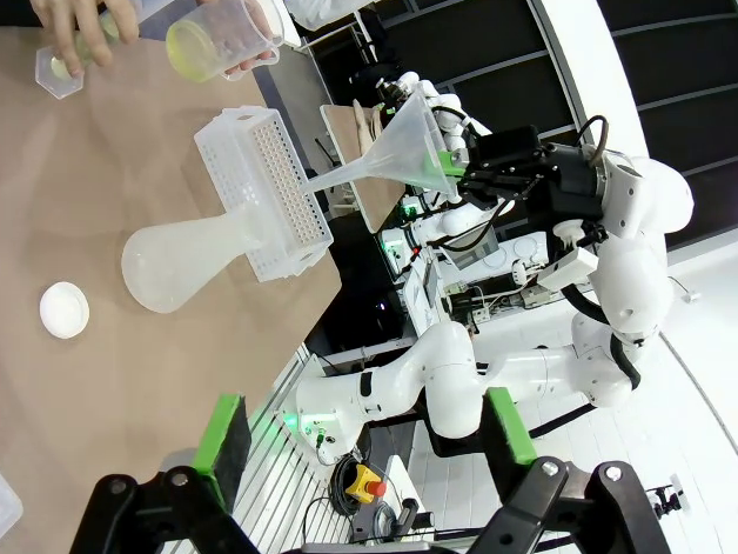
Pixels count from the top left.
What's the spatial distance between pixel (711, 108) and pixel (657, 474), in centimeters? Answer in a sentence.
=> A straight line from pixel (711, 108) to pixel (657, 474) would be 402 cm long.
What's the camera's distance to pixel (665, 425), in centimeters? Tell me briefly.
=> The depth of pixel (665, 425) is 245 cm.
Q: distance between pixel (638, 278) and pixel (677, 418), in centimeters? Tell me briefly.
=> distance from pixel (638, 278) to pixel (677, 418) is roughly 299 cm
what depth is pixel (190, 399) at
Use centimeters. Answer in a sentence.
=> The distance from the camera to pixel (190, 399) comes out to 47 cm.
